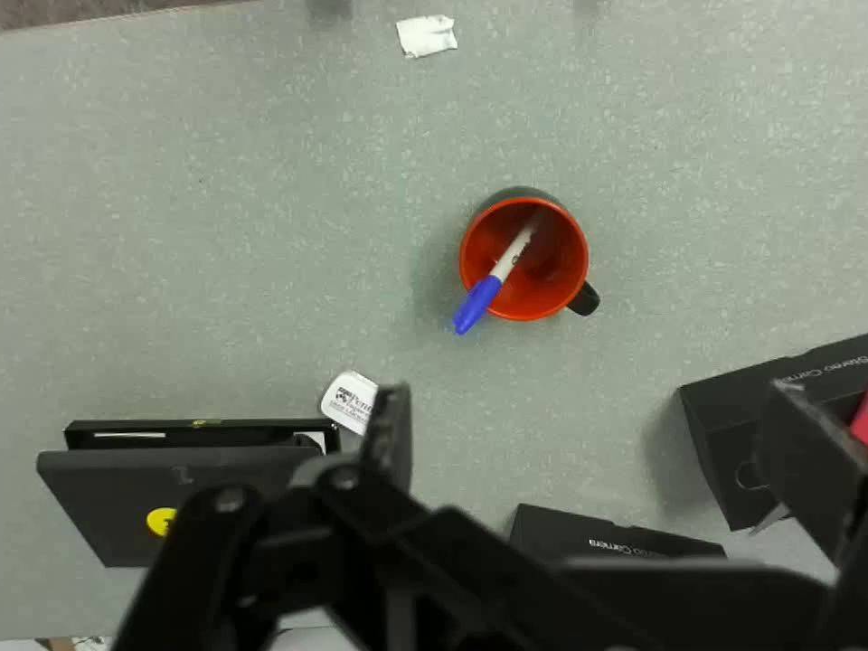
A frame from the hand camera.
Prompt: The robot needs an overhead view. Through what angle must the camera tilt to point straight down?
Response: Approx. 24°.

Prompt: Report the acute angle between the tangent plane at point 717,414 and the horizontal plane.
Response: Approx. 82°.

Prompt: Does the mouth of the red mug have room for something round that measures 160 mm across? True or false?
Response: False.

